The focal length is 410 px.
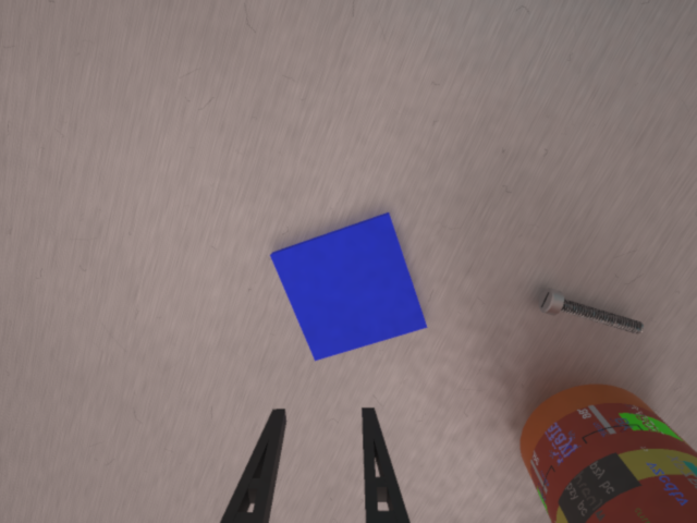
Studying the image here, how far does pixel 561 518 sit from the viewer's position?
163mm

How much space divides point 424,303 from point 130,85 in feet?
0.52

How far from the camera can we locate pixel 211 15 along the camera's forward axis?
6.33 inches

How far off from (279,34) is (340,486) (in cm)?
22.4

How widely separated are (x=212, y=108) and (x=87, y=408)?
17.2 centimetres

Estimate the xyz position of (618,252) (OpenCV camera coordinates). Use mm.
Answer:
(118, -4, 179)

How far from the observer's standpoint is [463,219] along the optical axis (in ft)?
0.58

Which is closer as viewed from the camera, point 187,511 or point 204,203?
point 204,203

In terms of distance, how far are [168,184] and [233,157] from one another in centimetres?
3.3

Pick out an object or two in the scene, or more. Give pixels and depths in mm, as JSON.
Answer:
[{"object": "bolt", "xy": [557, 303], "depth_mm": 175}, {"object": "tile", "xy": [350, 288], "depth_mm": 185}]

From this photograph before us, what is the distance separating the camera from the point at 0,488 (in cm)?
23.8

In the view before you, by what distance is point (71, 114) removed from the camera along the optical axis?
0.17 metres

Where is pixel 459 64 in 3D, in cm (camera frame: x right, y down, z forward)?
(4.4, -7.8, 16.1)

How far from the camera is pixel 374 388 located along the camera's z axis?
0.673ft

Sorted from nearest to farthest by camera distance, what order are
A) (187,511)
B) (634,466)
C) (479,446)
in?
(634,466) → (479,446) → (187,511)

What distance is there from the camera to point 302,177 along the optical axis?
177mm

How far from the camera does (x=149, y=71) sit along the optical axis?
0.17m

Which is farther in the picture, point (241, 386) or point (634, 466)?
point (241, 386)
